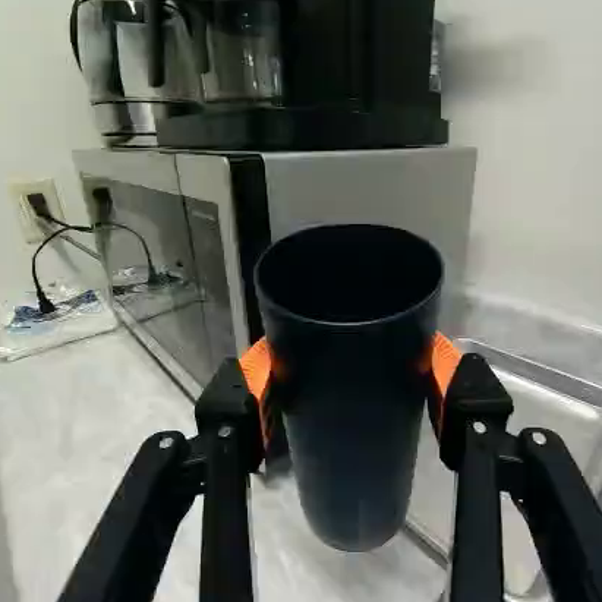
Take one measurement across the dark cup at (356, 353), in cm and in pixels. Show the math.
Physical size: about 17.8 cm
Edge pixels: (355, 224), (359, 551)
Size in pixels = sqrt((359 - 355)^2 + (551 - 224)^2) = 327 px
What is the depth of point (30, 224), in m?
0.650
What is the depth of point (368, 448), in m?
0.142
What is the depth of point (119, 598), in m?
0.084
